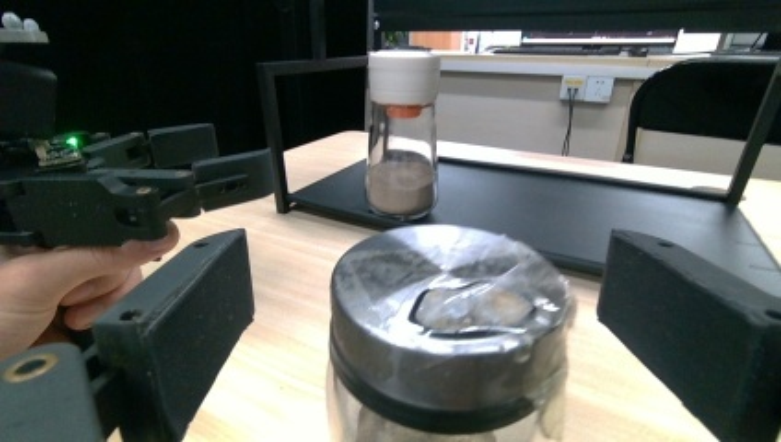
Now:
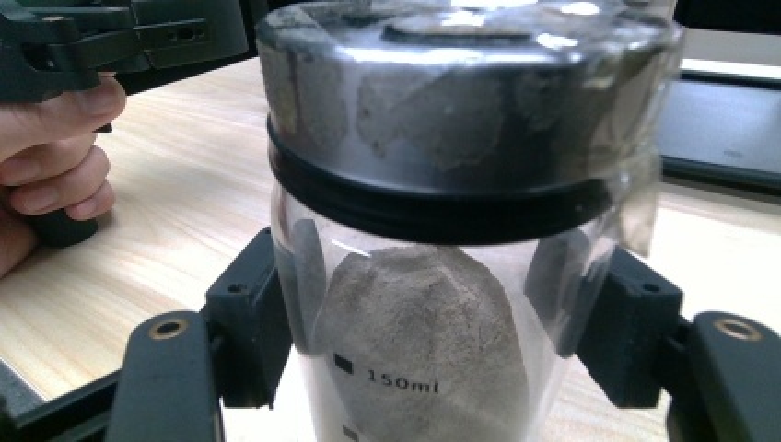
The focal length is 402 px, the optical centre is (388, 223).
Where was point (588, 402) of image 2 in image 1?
out of view
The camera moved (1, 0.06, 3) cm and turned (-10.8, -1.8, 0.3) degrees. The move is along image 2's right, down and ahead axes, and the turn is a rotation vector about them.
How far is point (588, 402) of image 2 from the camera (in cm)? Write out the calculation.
Same point in image 1: out of view, so can't triangulate
Depth ~ 11.8 cm
